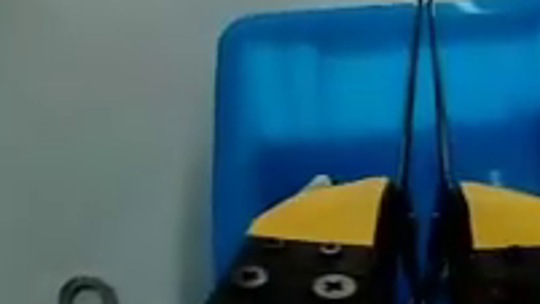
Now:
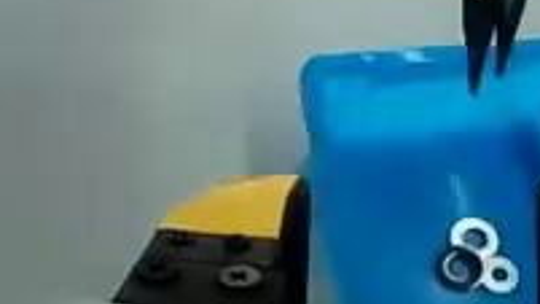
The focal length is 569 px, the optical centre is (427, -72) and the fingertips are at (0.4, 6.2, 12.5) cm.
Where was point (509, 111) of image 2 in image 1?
[535, 84]
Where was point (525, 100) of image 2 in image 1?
out of view
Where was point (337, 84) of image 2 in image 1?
[268, 52]
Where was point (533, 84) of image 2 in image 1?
out of view
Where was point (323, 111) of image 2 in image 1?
[246, 84]
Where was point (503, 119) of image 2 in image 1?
[529, 95]
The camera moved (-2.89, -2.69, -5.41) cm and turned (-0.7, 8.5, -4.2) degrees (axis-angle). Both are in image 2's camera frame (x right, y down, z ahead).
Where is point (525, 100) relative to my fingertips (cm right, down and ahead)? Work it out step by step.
Match in image 1: out of view, so can't triangulate
Depth ≈ 24.8 cm
Right of the camera ≈ 4.4 cm
Down from the camera ≈ 7.8 cm
From the fingertips = (right, down, depth) − fingertips = (4.4, 7.8, 24.8) − (0.4, 6.2, 12.5) = (4.0, 1.6, 12.3) cm
Between the fingers? no
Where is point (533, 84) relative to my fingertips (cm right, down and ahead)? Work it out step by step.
Match in image 1: out of view, so can't triangulate
Depth ≈ 24.4 cm
Right of the camera ≈ 4.7 cm
Down from the camera ≈ 7.0 cm
From the fingertips = (right, down, depth) − fingertips = (4.7, 7.0, 24.4) − (0.4, 6.2, 12.5) = (4.3, 0.8, 11.9) cm
Between the fingers? no
